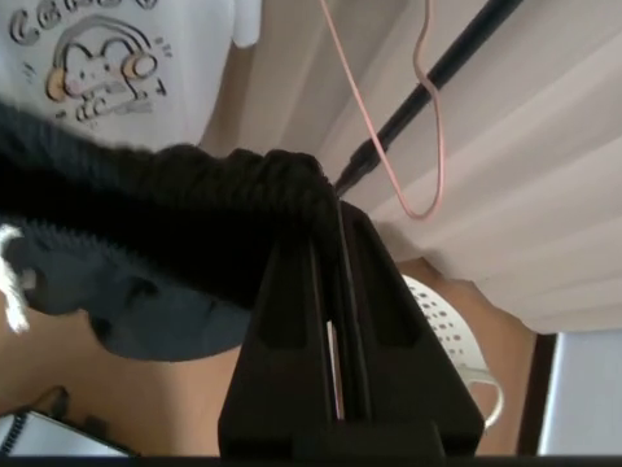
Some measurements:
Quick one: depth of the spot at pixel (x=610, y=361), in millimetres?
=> 1197 millimetres.
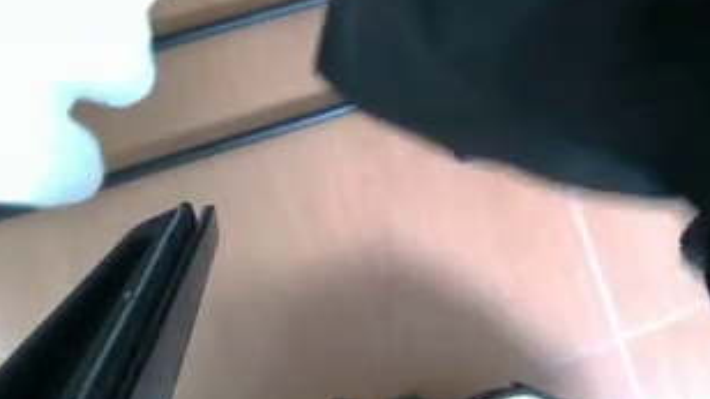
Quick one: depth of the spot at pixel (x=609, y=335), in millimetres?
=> 1078 millimetres.
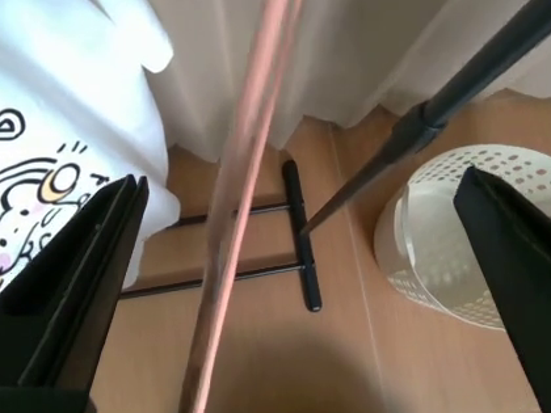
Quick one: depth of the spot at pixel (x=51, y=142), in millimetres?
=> 383 millimetres.
